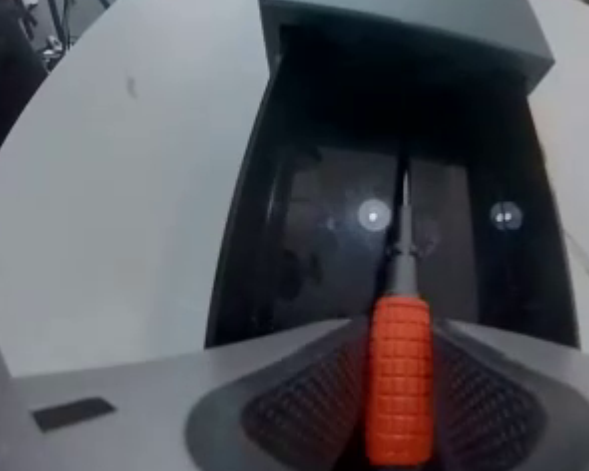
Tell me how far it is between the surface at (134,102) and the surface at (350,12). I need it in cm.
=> From the surface at (134,102) to the surface at (350,12) it is 15.9 centimetres.
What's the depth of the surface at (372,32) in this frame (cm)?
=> Seen from the camera, the surface at (372,32) lies at a depth of 12.0 centimetres.
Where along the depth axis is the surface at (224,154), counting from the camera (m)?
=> From where the picture was taken, the surface at (224,154) is about 0.181 metres away.
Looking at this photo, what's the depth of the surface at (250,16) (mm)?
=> Along the camera's viewing axis, the surface at (250,16) is 222 millimetres out.
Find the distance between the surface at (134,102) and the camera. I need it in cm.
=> Looking through the camera, the surface at (134,102) is about 19.9 centimetres away.
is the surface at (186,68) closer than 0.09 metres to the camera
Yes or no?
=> No.
